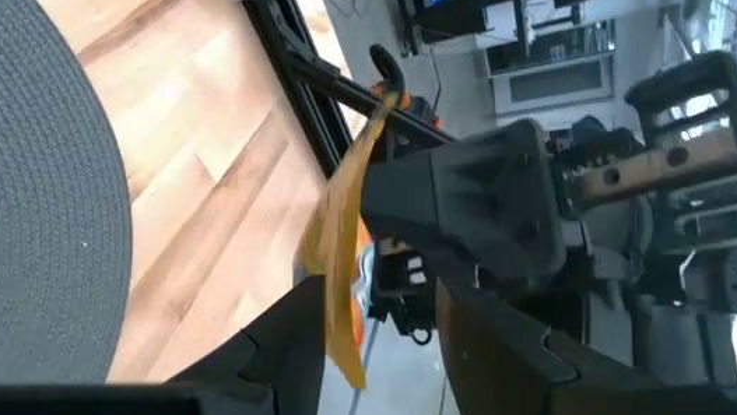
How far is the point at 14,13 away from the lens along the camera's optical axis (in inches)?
9.52

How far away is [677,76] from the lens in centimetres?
15.3

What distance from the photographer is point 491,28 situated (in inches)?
147.66

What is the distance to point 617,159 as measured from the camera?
162mm

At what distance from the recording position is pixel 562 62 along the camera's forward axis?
4.81 meters

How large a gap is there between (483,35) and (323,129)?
147.83 inches

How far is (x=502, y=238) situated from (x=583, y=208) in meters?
0.03

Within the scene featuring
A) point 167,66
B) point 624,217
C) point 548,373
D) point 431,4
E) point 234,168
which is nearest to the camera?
point 548,373

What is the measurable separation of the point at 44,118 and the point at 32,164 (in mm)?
29

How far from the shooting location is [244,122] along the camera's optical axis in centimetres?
43.1

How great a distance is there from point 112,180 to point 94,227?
0.111ft

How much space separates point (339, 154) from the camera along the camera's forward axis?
592 mm

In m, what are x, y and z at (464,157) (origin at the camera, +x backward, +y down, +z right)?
(-0.171, -0.019, 0.035)

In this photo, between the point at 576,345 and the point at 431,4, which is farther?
the point at 431,4

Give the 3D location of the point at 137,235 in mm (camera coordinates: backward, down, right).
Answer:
(-306, 19, -162)

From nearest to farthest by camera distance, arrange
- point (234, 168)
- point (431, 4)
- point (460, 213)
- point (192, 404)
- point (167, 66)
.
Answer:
point (192, 404), point (460, 213), point (167, 66), point (234, 168), point (431, 4)

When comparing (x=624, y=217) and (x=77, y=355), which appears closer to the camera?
(x=624, y=217)

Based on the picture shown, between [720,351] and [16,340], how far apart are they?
1.172 ft

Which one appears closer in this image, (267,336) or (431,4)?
(267,336)

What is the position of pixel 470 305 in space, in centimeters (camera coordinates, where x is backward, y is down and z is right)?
(-8.5, 1.8, 1.9)

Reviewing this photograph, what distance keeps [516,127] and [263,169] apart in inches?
12.76

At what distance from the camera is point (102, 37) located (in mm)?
295

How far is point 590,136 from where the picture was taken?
17.3cm
